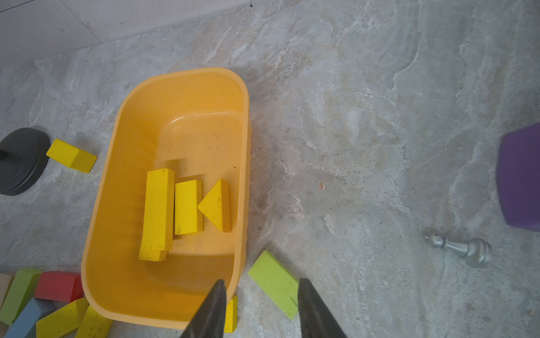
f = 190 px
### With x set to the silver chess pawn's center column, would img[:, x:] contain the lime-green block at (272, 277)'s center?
no

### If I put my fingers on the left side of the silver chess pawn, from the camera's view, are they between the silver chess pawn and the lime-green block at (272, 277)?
yes

